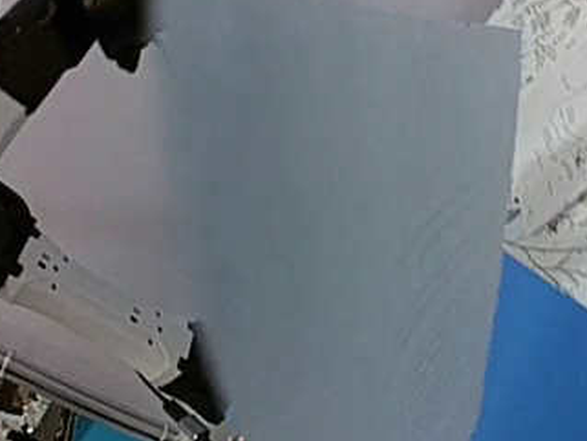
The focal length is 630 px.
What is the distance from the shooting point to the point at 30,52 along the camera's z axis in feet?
1.18

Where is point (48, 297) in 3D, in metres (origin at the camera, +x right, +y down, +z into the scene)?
(-0.232, 0.074, 0.559)

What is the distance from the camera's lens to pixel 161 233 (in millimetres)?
826

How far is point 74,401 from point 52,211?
30.1 cm

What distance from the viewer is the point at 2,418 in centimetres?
132.7

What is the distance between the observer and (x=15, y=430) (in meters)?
1.34

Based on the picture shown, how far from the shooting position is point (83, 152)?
768 millimetres

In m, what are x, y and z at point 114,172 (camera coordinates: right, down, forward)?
(-0.232, -0.059, 0.784)

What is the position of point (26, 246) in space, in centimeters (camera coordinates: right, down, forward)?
(-25.2, 2.7, 55.5)

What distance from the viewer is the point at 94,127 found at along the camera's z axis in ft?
2.49

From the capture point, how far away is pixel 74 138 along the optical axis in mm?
759

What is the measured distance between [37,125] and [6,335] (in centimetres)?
31.5

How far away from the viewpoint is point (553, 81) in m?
0.56

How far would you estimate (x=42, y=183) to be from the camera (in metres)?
0.77

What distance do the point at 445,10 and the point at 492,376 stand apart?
2.004ft

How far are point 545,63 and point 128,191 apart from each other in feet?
1.74
